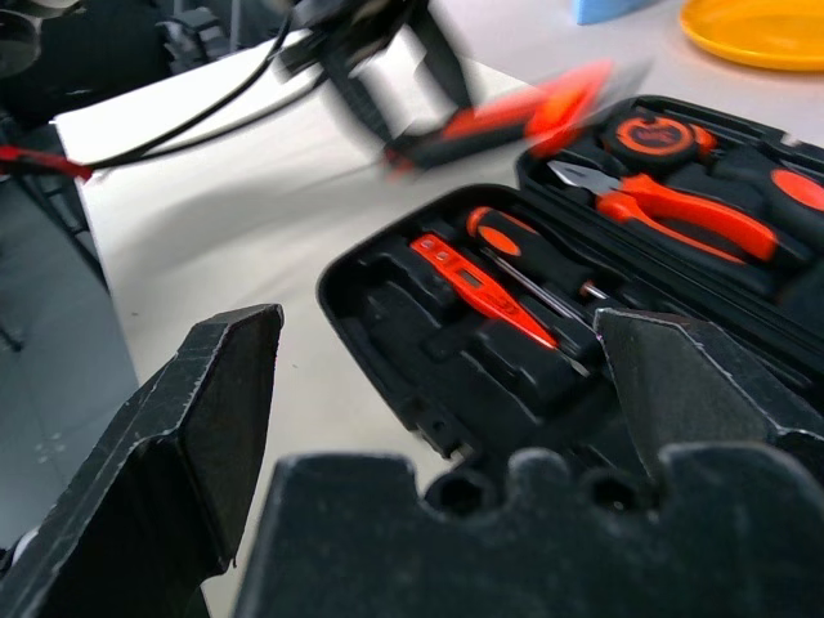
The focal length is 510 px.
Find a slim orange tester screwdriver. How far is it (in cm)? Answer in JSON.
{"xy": [483, 291], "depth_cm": 25.5}
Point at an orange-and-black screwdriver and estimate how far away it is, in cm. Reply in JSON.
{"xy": [527, 252], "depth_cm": 26.8}
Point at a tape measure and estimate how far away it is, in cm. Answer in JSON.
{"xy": [652, 137], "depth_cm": 31.2}
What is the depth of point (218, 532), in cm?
6.5
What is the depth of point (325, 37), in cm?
24.0
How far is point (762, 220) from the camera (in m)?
0.256
